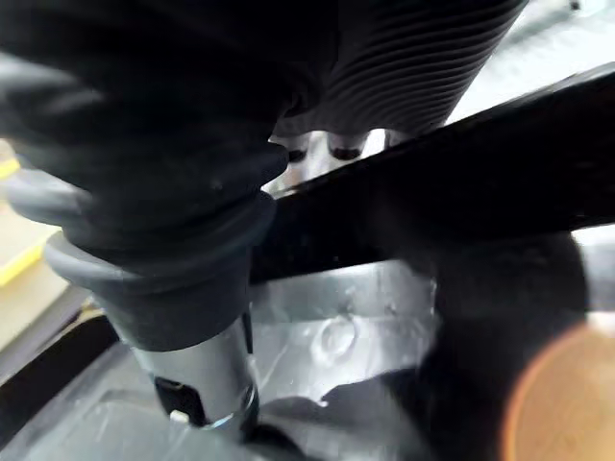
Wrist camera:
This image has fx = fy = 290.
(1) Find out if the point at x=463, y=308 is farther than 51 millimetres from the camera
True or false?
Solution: True.
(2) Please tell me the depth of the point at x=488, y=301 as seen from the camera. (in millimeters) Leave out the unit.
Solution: 70
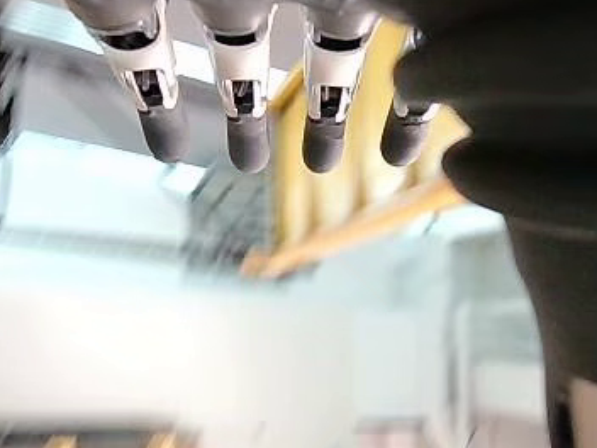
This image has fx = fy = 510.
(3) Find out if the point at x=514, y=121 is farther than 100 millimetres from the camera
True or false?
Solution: False.
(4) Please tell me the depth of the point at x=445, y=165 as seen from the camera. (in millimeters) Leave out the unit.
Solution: 89
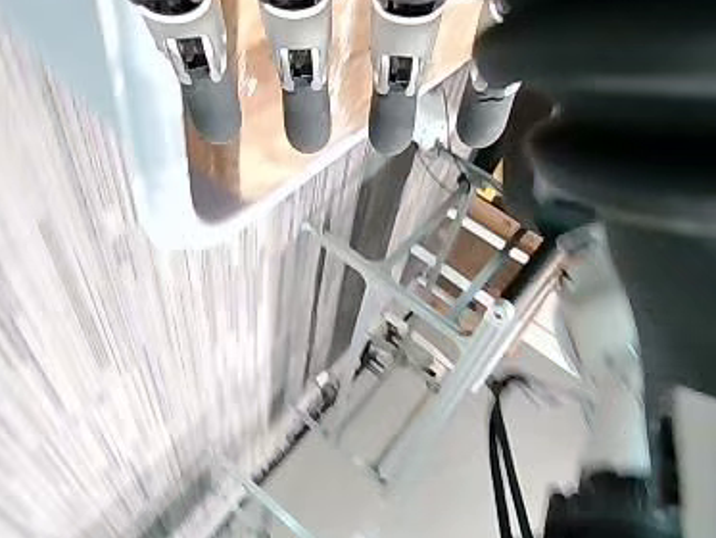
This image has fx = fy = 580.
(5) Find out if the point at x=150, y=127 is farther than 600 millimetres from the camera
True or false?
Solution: False.
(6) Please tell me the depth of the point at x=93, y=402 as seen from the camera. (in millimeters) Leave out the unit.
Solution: 1410
